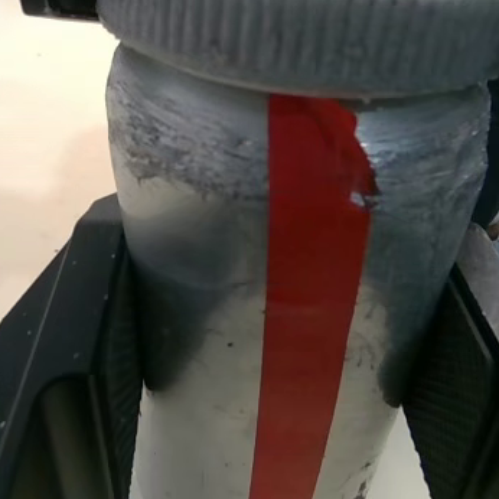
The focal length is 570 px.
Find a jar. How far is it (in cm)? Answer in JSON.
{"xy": [296, 297], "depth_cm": 6.0}
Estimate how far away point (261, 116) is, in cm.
5.4
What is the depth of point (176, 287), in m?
0.065
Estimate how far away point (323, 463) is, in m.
0.077
